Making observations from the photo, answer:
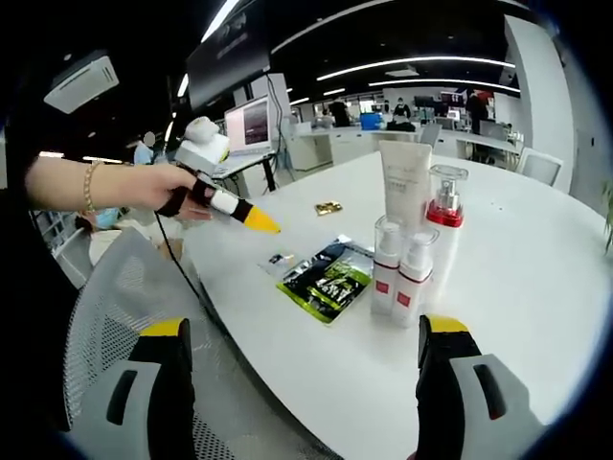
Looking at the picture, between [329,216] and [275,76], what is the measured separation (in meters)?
4.762

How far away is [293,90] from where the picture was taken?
14.601 feet

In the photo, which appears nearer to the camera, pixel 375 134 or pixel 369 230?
pixel 369 230

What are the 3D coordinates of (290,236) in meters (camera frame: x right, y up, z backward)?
(-0.027, -0.011, -0.433)

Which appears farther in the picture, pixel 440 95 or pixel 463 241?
pixel 440 95

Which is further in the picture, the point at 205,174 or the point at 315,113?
the point at 315,113

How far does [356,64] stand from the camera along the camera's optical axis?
142.21 inches

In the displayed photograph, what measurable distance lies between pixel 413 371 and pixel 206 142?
372mm

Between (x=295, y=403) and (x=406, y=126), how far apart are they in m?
2.817

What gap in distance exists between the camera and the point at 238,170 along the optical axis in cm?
65.4

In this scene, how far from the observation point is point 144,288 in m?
0.200

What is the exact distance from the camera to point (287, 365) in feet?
0.616

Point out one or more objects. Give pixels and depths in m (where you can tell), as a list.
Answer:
- white round table [536,268]
- dark sachet packet [329,275]: 0.298 m
- white tube [406,187]: 0.182 m
- taller red-collared pump bottle [443,235]: 0.158 m

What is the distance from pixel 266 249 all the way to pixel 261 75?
57.3 cm

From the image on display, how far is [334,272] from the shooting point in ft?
0.986

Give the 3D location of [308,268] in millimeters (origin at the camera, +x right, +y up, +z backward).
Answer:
(9, -60, -322)

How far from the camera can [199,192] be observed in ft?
0.780

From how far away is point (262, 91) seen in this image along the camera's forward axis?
3641mm
